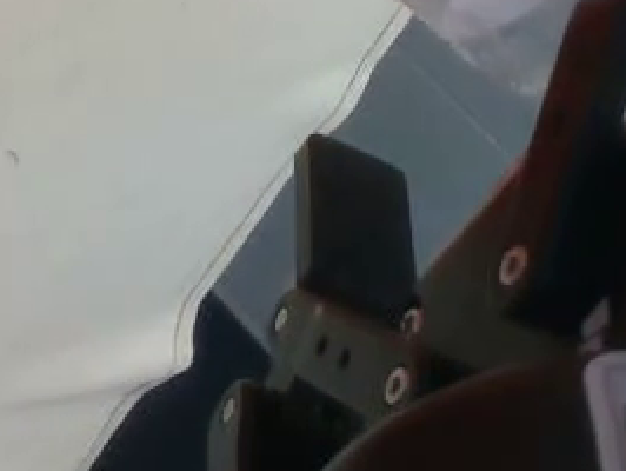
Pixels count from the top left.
Need depth of the spot at (x=460, y=111) from the camera. [mm] A rough figure will do. Spell it out.
one thousand three hundred sixty-three millimetres
Which is at less depth: the spot at (x=140, y=370) or the spot at (x=43, y=173)?
the spot at (x=43, y=173)
Please report the distance between the lens and the spot at (x=83, y=229). [mm] A rough figure will do. Spell it out.
six hundred seventy-four millimetres
which of the spot at (x=64, y=71) and the spot at (x=85, y=368) does the camera see from farther away
the spot at (x=85, y=368)
